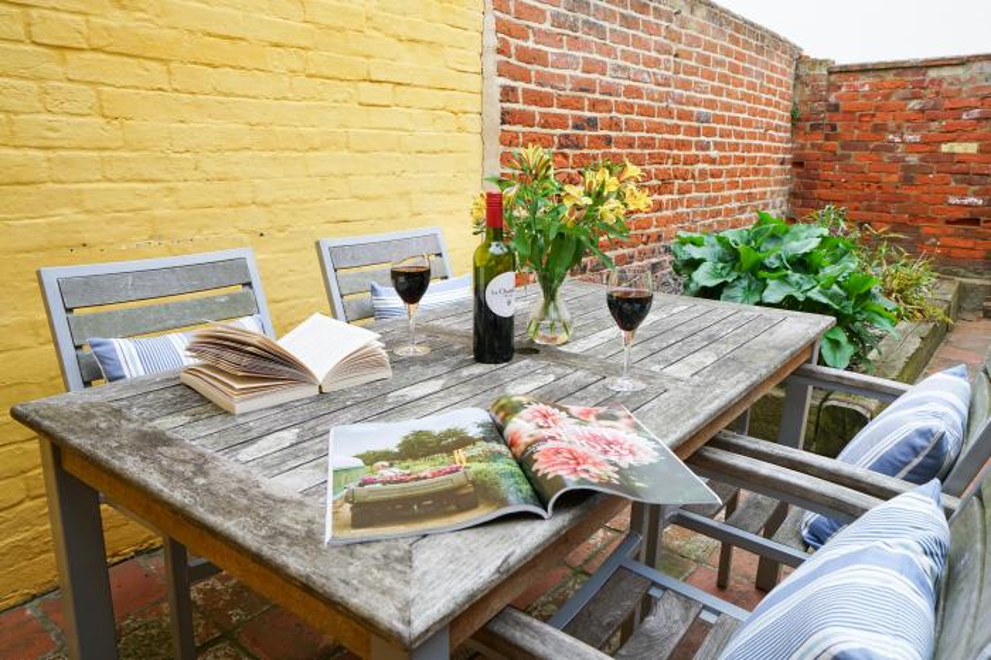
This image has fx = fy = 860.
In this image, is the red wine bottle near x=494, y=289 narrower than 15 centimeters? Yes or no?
yes

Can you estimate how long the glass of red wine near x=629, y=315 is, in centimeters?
20.1

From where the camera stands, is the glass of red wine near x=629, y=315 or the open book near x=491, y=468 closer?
open book

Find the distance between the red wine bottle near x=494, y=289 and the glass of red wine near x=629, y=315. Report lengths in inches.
9.1

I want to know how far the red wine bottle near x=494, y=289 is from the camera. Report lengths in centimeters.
146.2

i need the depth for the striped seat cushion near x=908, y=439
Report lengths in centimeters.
141.8

